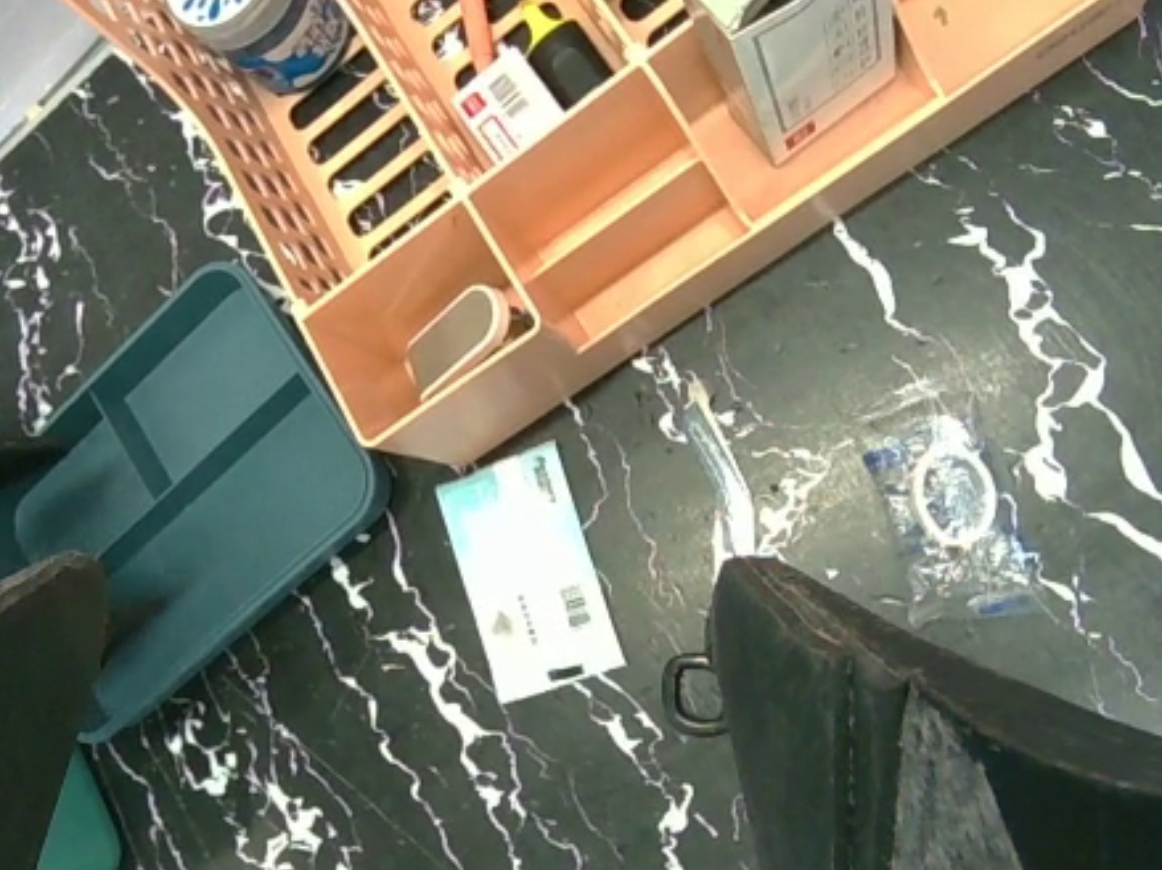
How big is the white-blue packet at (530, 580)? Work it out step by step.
True size ~ 9.9 cm
Edge pixels: (494, 466), (563, 683)
Size in the image = sqrt((563 - 494)**2 + (683 - 466)**2) = 228 px
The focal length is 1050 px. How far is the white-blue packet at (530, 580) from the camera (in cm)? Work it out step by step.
Distance = focal length * true size / size in the image = 1050 * 9.9 / 228 = 45.6 cm
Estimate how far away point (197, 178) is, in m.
0.557
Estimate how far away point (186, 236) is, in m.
0.556
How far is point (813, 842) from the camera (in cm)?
11.1
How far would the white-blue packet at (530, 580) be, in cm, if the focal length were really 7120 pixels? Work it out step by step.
Distance = focal length * true size / size in the image = 7120 * 9.9 / 228 = 309.2 cm
